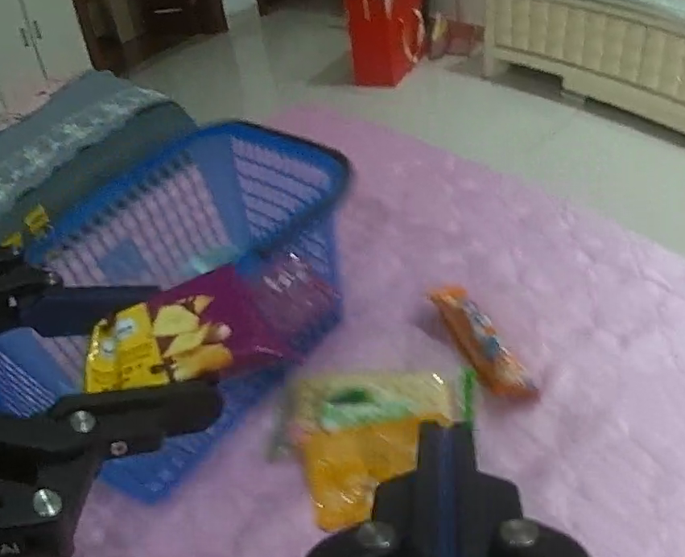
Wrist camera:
Operator: Please tell me the depth of the spot at (x=625, y=194) as seen from the camera.
Robot: 1.09m
Operator: Please tell me the depth of the spot at (x=544, y=135) as seen from the camera.
Robot: 1.32m
Operator: Please tell me the depth of the spot at (x=103, y=22) as seen from the camera.
Robot: 3.23m
Operator: Please tell me the depth of the spot at (x=216, y=84) as seen from the camera.
Robot: 2.05m
Operator: Please tell me the depth of the spot at (x=470, y=518) as seen from the camera.
Robot: 0.08m
Operator: Please tell me the depth of the spot at (x=436, y=455) as seen from the camera.
Robot: 0.10m
Operator: i need the depth for the spot at (x=505, y=70)
Robot: 1.68m
Operator: how far away is the spot at (x=470, y=518) from the spot at (x=544, y=135)
Robot: 1.44m
